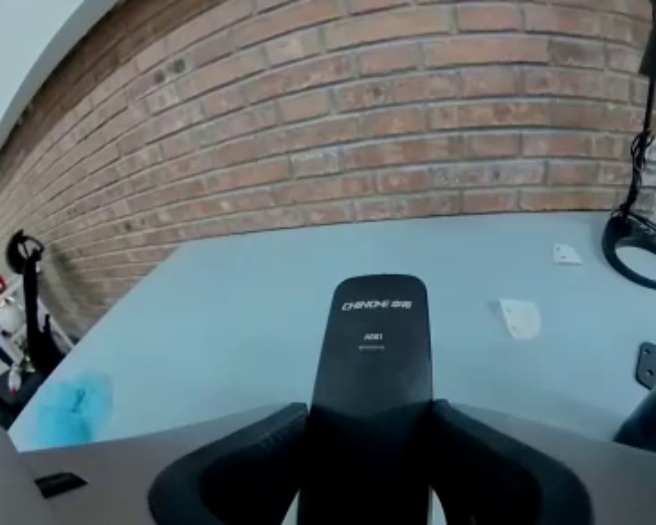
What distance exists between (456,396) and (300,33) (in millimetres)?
630

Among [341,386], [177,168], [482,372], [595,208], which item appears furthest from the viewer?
[177,168]

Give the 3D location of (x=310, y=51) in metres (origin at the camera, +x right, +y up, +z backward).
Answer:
(-0.044, 0.401, -0.454)

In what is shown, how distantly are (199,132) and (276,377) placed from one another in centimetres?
59.8

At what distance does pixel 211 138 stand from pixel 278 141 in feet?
0.583

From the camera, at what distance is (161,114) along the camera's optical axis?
2.023 ft

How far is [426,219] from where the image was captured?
0.558 meters

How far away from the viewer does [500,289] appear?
32.6cm

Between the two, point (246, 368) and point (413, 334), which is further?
point (246, 368)

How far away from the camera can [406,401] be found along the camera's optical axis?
102 millimetres

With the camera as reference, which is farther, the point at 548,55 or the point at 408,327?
the point at 548,55

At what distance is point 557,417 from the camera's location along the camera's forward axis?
0.564 feet

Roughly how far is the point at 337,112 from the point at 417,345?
512mm

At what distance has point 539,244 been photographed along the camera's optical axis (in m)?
0.384

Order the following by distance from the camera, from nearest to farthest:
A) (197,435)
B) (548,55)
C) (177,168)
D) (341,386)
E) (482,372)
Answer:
(197,435) → (341,386) → (482,372) → (548,55) → (177,168)

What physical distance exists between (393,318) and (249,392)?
0.246 meters

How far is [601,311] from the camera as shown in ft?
0.787

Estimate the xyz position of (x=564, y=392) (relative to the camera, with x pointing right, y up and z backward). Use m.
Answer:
(0.223, -0.126, -0.187)

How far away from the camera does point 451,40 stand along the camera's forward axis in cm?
37.2

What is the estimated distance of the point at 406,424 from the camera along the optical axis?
9.7 cm

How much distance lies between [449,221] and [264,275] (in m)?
0.389

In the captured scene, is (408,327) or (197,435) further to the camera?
(408,327)

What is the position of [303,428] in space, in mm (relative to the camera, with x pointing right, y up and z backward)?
(-11, -66, -99)
